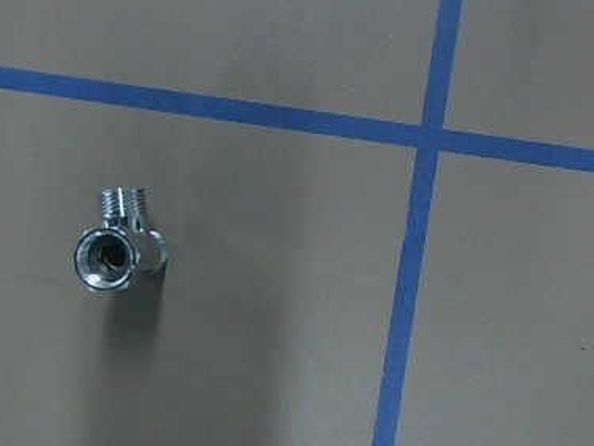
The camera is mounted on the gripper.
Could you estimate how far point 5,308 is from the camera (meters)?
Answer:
Maybe 0.343 m.
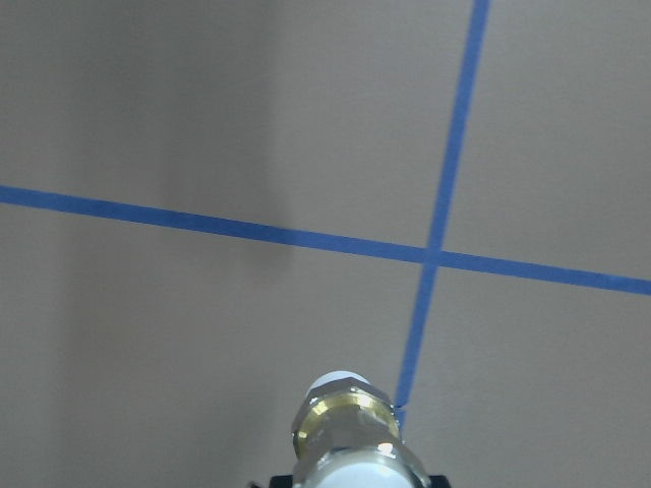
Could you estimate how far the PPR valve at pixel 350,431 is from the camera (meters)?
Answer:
Maybe 0.176 m.
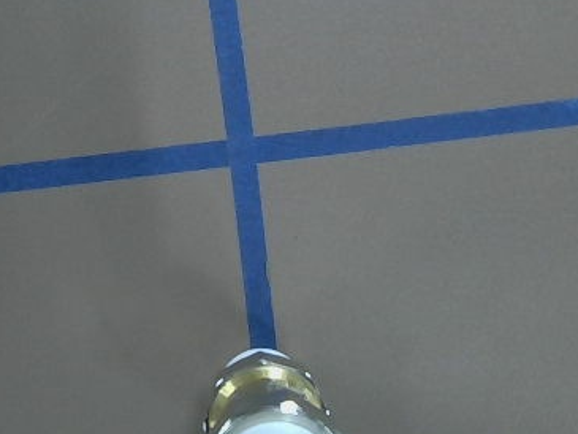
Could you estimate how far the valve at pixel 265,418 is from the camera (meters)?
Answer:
Maybe 0.207 m.
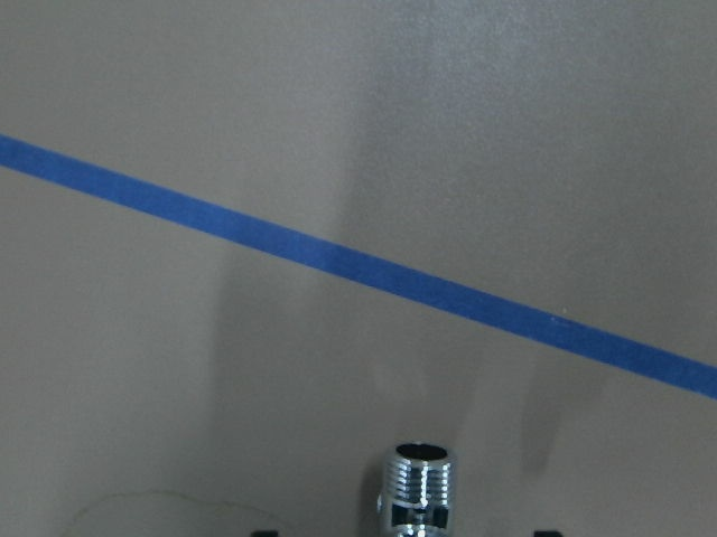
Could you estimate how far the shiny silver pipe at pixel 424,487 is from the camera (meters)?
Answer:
Maybe 0.138 m.
